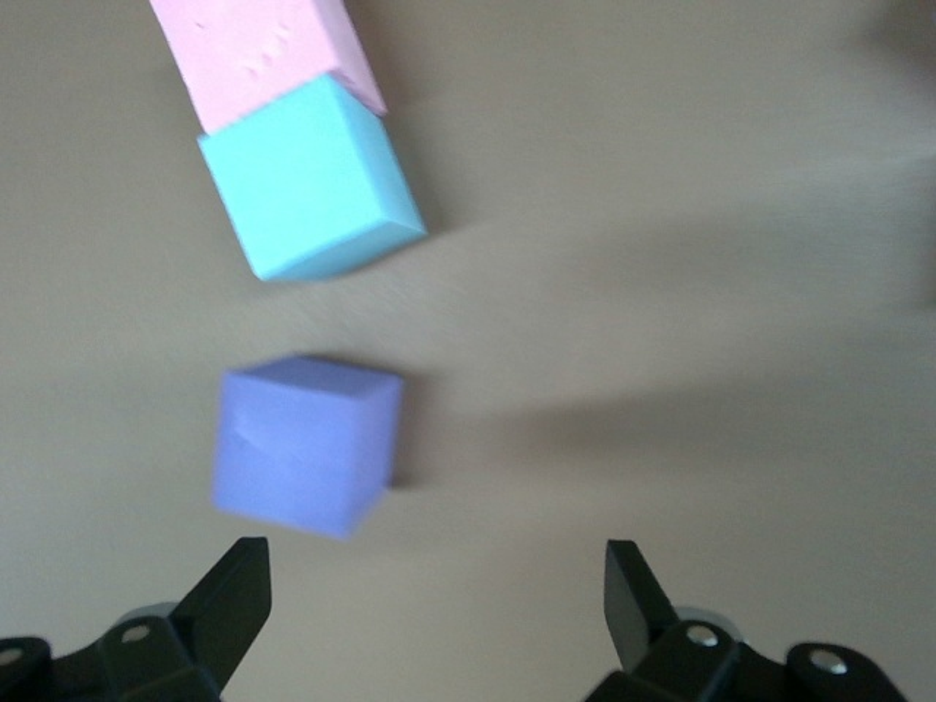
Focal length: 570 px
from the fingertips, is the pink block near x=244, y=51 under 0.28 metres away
Yes.
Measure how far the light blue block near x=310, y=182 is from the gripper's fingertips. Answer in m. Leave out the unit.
0.148
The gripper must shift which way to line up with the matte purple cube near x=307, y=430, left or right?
left
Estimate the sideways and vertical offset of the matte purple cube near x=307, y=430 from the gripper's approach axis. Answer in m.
left by 0.056, then up by 0.027
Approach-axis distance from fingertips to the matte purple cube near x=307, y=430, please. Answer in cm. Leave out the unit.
6.7
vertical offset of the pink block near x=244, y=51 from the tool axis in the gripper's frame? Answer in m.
up by 0.175
